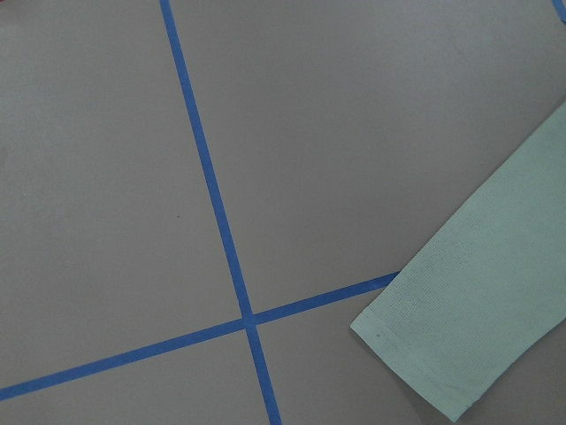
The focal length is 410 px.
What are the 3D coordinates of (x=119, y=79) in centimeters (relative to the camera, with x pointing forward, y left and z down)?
(42.0, 16.7, -13.9)

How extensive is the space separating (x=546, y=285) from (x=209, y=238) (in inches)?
12.36

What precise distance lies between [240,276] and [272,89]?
0.19 metres

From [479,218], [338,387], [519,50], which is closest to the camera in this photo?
[338,387]

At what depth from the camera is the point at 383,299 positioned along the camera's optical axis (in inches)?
14.72

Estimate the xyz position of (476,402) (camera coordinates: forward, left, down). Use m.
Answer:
(0.359, -0.169, 0.164)

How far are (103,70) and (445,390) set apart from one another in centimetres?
44.9

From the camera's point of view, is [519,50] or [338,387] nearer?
[338,387]

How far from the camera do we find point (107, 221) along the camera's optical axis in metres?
0.39

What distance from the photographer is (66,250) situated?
0.39m

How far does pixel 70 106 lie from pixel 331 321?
33.4 centimetres

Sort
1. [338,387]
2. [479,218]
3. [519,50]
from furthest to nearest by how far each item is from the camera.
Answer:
[519,50], [479,218], [338,387]

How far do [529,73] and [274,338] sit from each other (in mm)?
364

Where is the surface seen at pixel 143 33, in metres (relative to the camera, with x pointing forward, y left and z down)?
(0.430, 0.146, -0.190)

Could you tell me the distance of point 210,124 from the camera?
1.346ft

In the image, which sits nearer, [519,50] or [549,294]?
[549,294]

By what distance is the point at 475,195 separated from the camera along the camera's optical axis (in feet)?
1.29

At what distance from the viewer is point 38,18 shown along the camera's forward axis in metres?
0.43

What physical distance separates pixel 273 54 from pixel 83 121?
20.4 centimetres

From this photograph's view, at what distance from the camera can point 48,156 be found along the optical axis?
0.41 metres

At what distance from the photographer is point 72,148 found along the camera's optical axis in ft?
1.34

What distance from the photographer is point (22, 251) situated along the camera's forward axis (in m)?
0.39

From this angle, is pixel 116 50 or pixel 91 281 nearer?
pixel 91 281
